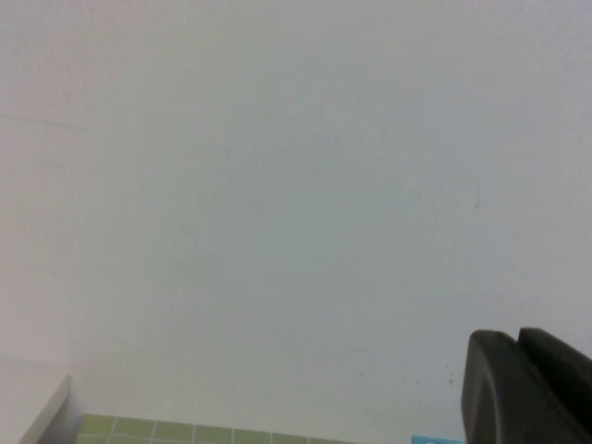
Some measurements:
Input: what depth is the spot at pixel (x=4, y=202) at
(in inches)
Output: Roughly 26.3 inches.
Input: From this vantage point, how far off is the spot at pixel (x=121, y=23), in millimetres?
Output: Roughly 617 millimetres.
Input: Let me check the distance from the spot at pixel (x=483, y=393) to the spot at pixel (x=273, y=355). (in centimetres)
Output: 65.9 centimetres
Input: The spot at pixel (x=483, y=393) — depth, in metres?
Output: Maybe 0.103 metres.
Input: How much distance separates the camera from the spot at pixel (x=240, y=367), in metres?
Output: I'd say 0.747 metres.
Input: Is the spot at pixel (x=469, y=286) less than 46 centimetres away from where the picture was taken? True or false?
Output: False.
